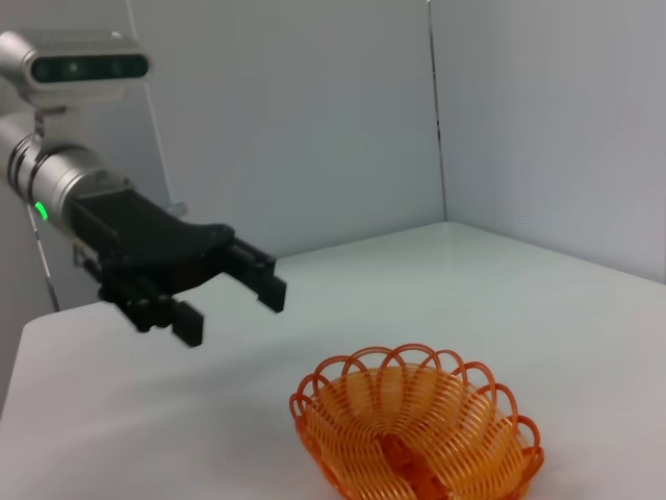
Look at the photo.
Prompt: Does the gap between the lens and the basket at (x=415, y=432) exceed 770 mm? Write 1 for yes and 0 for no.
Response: 0

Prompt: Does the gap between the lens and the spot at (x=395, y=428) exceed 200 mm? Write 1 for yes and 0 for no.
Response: 1

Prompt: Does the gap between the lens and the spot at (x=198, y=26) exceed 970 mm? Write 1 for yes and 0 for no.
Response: 0

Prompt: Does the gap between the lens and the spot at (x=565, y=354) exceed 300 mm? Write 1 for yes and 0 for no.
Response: 1

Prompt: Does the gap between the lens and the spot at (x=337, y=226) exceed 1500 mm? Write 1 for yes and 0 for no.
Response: 0

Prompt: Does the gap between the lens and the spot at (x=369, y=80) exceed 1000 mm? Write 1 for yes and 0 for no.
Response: 0

